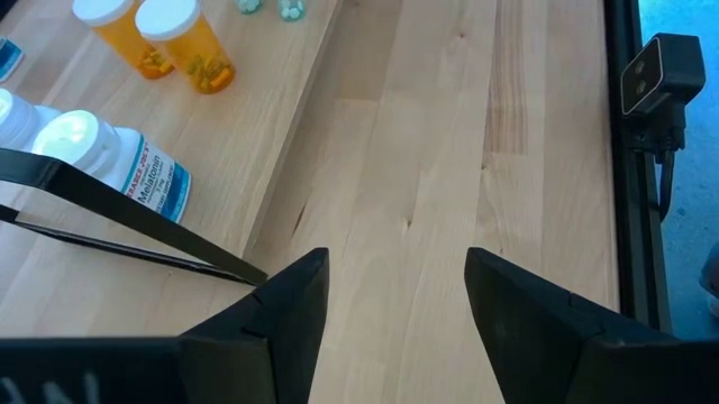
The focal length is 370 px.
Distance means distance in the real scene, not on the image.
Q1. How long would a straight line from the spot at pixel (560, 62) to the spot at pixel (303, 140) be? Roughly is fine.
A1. Somewhere around 10 inches.

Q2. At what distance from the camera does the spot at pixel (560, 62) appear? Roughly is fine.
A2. That's 13 inches.

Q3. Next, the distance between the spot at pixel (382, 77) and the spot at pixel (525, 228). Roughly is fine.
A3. I'd say 7 inches.

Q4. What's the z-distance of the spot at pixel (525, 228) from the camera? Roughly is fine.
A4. Maybe 11 inches.

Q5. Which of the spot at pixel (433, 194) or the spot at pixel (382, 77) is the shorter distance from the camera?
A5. That would be the spot at pixel (433, 194).

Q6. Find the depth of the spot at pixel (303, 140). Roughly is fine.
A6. I'd say 13 inches.

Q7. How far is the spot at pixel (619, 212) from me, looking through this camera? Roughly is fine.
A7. The camera is 11 inches from the spot at pixel (619, 212).

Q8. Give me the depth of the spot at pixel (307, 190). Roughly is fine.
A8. Looks like 12 inches.

